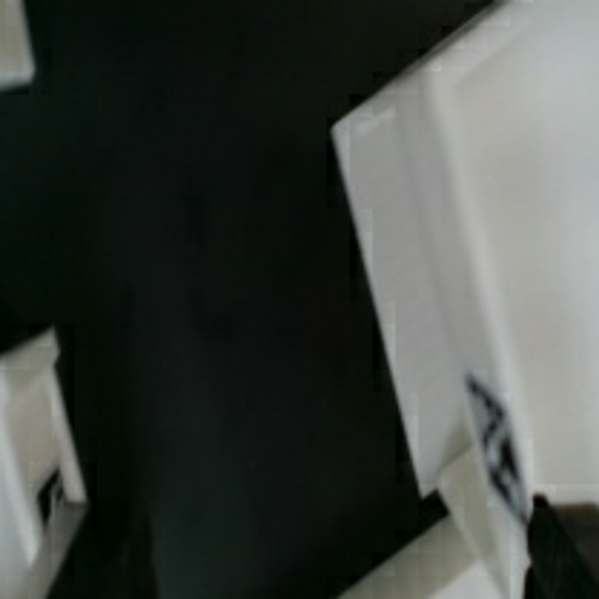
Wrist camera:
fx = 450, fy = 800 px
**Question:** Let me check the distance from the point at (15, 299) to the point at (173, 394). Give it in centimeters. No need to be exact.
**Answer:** 7 centimeters

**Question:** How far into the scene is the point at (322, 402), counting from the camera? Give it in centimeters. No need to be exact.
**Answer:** 22 centimeters

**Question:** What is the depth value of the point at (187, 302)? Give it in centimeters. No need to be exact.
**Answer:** 21 centimeters

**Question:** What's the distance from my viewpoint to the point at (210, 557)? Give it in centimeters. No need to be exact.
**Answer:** 22 centimeters

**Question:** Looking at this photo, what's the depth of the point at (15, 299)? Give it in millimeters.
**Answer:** 204 millimeters

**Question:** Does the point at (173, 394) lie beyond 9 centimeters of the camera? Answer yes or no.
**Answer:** Yes

